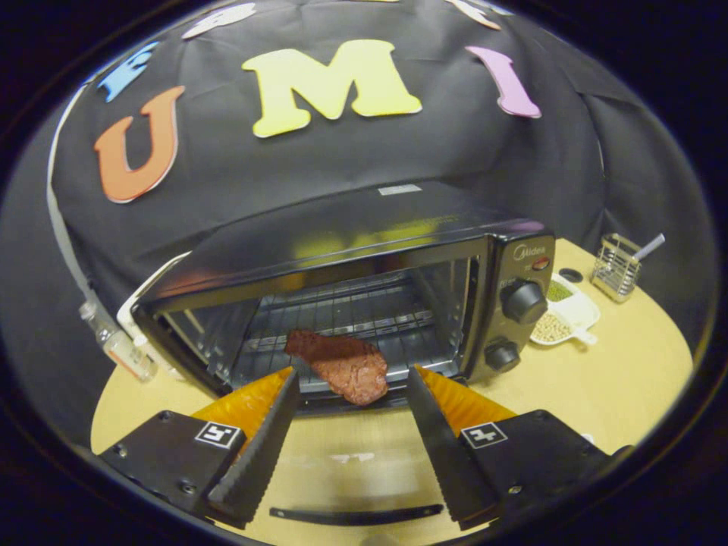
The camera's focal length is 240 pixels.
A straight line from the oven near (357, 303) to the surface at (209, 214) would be 0.394 m long.
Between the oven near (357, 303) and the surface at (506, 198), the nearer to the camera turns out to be the oven near (357, 303).
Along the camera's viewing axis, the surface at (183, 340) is 0.175 m out.
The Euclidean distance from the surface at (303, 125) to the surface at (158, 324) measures 0.481 m.
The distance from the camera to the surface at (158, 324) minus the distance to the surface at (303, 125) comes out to -0.258 m.
